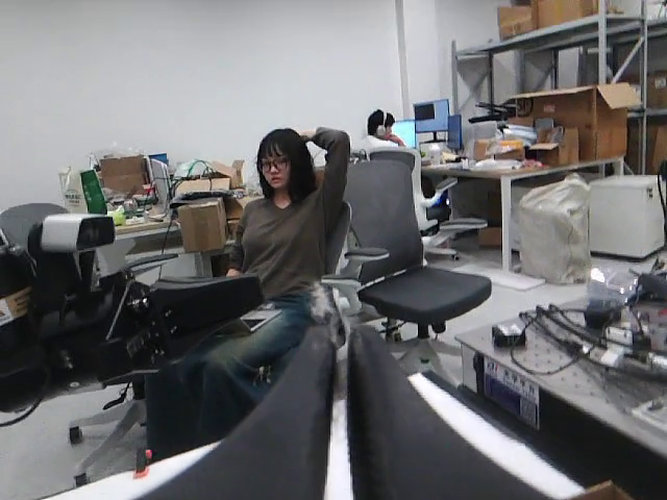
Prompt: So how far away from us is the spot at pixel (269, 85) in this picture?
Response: 4044 mm.

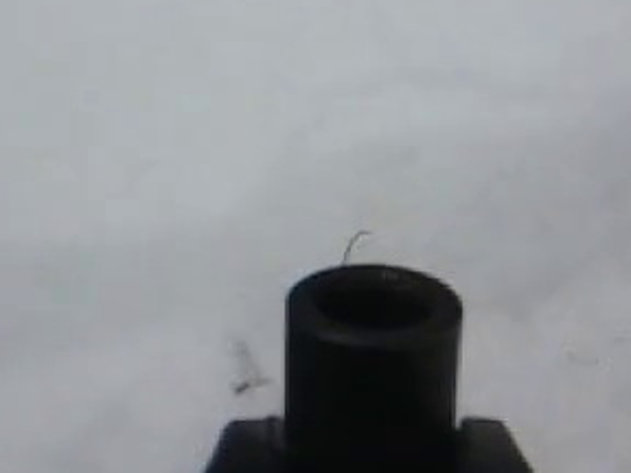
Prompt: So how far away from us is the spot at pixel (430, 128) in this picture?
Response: 360 mm.

